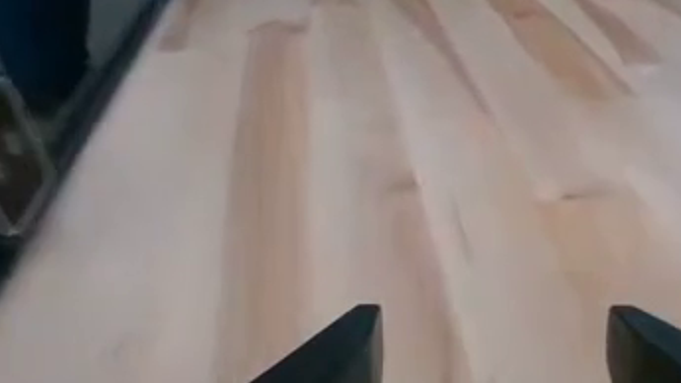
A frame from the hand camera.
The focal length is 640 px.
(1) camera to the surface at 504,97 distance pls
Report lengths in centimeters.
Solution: 33.0 cm
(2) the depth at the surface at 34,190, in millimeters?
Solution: 243 mm
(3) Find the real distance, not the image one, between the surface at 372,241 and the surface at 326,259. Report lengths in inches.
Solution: 0.7 in
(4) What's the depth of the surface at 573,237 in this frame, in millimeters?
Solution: 225 mm
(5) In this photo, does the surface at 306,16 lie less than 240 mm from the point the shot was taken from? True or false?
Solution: false
